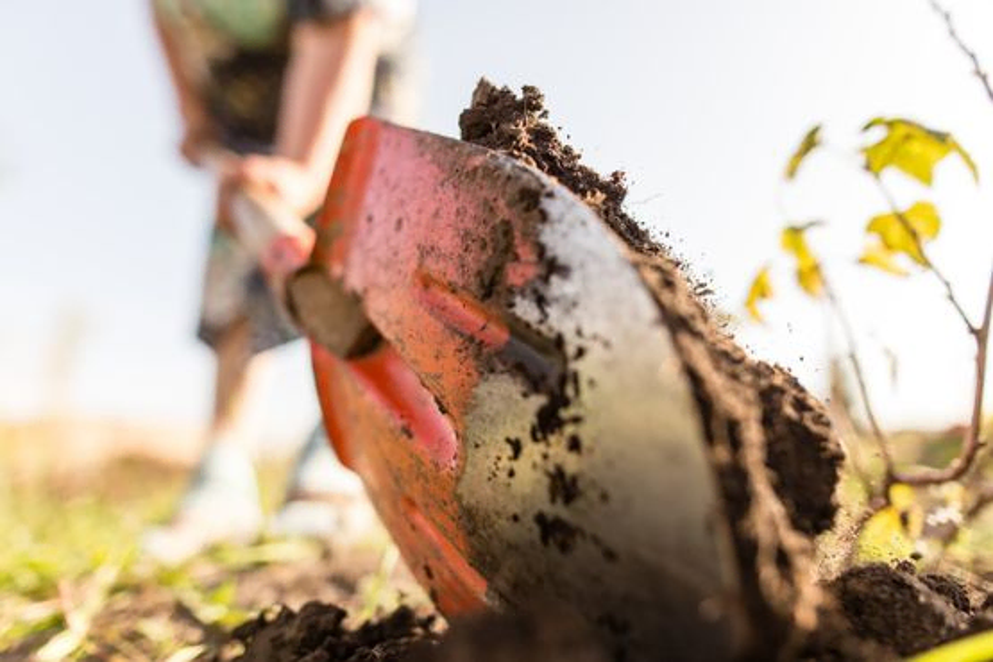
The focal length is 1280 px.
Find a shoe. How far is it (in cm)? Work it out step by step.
Location: (210, 509)
Opposite edges: (161, 562), (251, 462)
Span in pixels = √((251 - 161)² + (562 - 462)²) = 135 px
Real span ≈ 22.0 cm
Distance from the camera = focal length · real span / span in pixels = 1280 · 22.0 / 135 = 208.6 cm
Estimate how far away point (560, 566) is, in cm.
102.0
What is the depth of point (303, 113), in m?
2.023
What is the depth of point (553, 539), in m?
1.024
